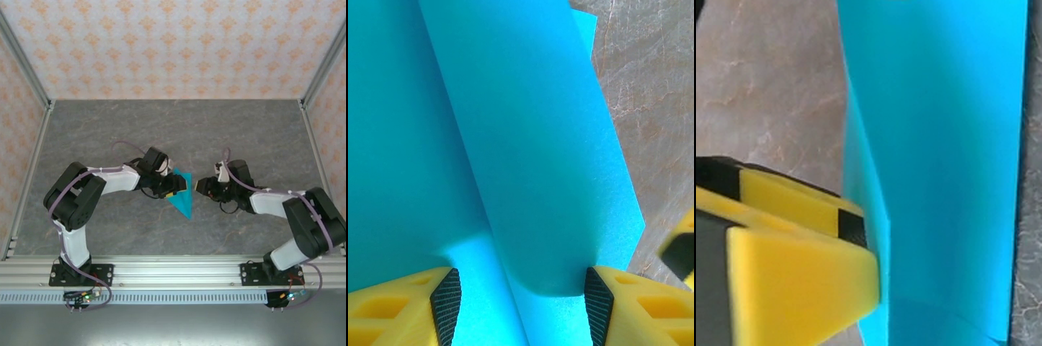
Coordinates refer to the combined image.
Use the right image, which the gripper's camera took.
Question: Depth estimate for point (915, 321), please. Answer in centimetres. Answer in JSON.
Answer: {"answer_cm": 15.6}

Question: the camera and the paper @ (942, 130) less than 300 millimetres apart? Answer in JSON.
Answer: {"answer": true}

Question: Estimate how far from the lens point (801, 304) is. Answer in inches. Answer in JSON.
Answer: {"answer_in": 4.7}

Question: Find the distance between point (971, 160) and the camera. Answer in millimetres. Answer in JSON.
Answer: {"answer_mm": 141}

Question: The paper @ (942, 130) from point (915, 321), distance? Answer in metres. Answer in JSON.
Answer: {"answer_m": 0.059}

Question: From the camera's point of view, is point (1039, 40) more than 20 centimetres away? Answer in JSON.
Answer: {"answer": false}

